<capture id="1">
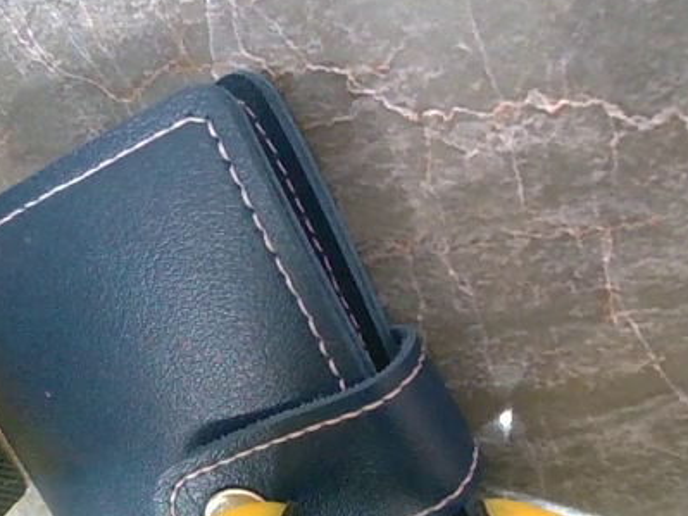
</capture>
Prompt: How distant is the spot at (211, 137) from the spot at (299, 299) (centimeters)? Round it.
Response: 2 cm.

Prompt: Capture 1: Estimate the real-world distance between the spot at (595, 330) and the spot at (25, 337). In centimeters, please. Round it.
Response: 8 cm.

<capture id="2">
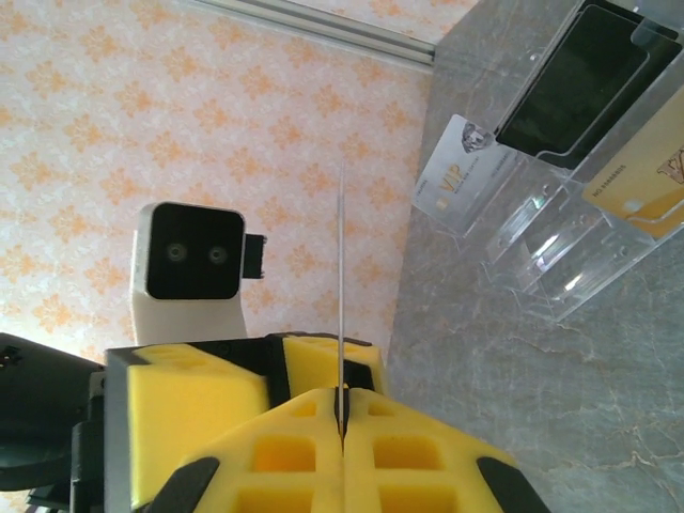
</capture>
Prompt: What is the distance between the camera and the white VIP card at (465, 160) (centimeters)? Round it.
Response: 32 cm.

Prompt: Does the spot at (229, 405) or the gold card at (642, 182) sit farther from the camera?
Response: The gold card at (642, 182).

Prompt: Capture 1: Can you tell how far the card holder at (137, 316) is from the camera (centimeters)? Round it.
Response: 9 cm.

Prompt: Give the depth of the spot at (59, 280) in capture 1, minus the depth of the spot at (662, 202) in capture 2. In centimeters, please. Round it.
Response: -15 cm.

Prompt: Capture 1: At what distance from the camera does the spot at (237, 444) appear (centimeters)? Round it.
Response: 9 cm.

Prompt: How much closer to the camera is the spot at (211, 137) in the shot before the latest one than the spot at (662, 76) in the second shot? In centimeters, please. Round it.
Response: 14 cm.

